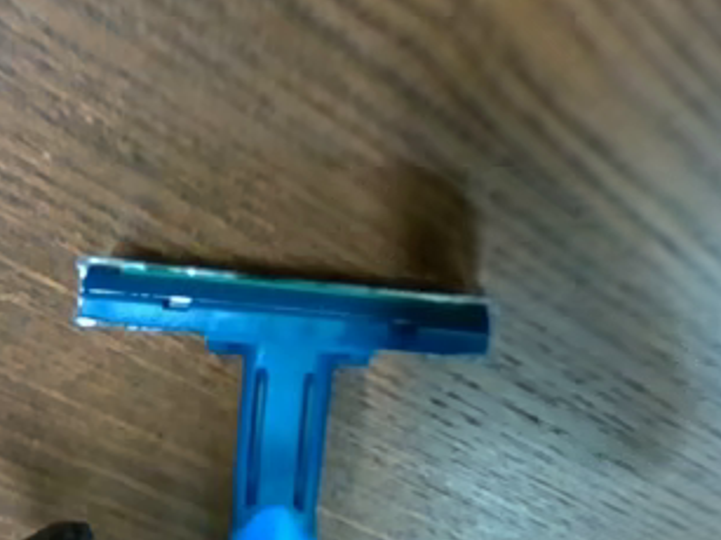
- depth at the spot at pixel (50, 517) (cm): 10.7
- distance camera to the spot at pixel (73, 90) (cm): 7.8
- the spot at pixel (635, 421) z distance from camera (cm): 9.9
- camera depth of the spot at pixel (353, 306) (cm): 8.3
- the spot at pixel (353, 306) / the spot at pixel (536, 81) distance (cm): 3.0
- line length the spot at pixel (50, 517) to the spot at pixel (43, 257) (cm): 4.1
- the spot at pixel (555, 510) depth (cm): 10.7
